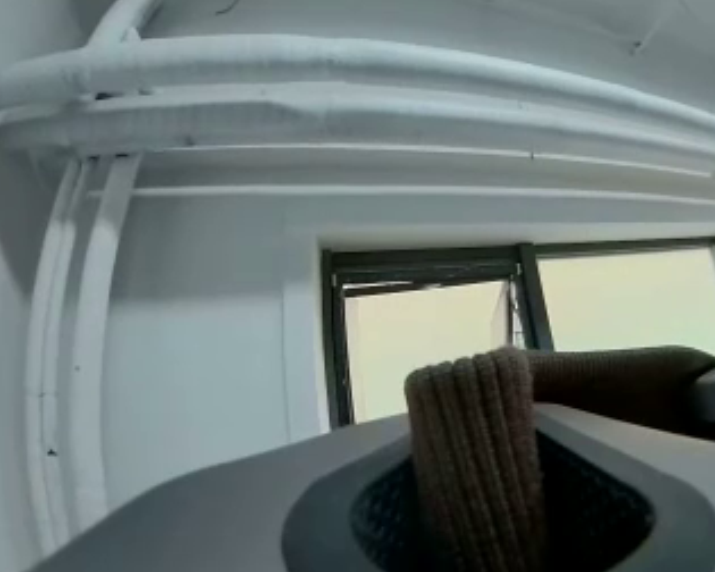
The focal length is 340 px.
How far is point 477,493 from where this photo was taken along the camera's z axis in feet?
0.256

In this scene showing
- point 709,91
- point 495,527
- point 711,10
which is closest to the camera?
point 495,527

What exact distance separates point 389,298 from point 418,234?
0.381 meters

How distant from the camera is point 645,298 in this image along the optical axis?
1474 millimetres

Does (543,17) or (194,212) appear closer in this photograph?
(194,212)

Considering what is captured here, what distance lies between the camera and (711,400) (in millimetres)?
100

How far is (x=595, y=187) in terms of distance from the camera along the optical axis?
4.172ft

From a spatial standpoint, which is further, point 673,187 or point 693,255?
point 693,255

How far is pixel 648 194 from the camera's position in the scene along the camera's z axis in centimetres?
127.7

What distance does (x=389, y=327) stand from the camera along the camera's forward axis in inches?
62.99

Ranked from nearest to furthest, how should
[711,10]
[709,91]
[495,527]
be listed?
[495,527] → [711,10] → [709,91]

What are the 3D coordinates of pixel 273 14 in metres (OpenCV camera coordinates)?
(-0.470, -1.179, 1.347)

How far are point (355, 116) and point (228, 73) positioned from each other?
369 mm

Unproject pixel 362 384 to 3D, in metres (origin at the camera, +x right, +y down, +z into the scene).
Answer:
(0.009, 0.451, 1.610)

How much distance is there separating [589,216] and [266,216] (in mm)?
1321

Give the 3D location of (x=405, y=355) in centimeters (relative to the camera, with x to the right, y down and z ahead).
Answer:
(21.0, 32.4, 160.3)

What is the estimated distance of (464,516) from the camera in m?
0.079

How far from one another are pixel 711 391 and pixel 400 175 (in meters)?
1.281

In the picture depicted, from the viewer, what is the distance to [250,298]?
1185 mm

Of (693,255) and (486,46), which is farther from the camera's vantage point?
(693,255)

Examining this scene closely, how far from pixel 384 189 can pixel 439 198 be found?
0.212 m

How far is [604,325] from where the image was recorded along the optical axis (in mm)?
1449

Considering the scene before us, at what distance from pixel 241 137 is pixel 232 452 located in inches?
36.71
